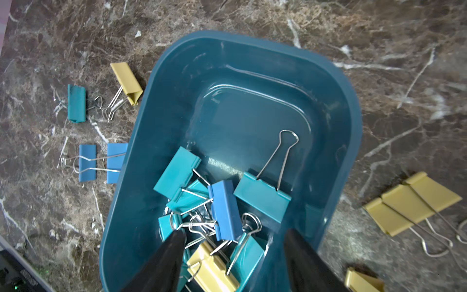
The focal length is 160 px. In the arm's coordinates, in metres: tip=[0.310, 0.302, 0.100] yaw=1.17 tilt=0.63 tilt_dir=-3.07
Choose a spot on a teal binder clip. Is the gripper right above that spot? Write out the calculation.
Teal binder clip: pixel (265, 197)
Spot straight below the gripper: (253, 209)
Gap right in the picture ≈ 0.010 m
Gap up in the picture ≈ 0.011 m
Picture right, in the arm's axes = (cos(yaw), sin(yaw)) = (cos(1.17), sin(1.17)) = (0.390, 0.921)
Picture up, in the arm's axes = (-sin(yaw), cos(yaw)) = (-0.921, 0.390)
Move = gap right * picture right + gap up * picture up = 0.010 * (0.390, 0.921) + 0.011 * (-0.921, 0.390) = (-0.006, 0.014) m
Target = tip + move = (0.310, 0.302) + (-0.006, 0.014) = (0.304, 0.316) m
Distance to move = sqrt((-0.006)^2 + 0.014^2) = 0.015 m
Lined up (within 0.02 m)? 0.015 < 0.02, so yes
